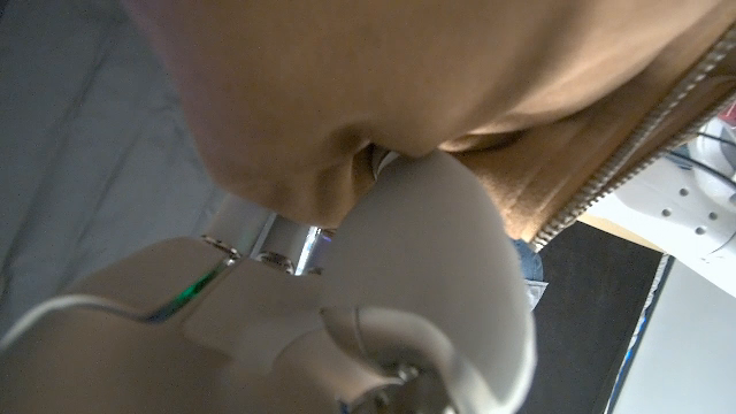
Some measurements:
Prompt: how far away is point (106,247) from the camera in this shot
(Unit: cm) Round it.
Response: 59 cm

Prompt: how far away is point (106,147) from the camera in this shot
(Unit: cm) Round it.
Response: 52 cm

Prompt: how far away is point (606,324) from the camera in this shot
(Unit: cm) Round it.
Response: 138 cm

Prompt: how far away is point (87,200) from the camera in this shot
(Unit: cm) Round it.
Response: 53 cm

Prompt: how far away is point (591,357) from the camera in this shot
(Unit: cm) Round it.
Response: 138 cm

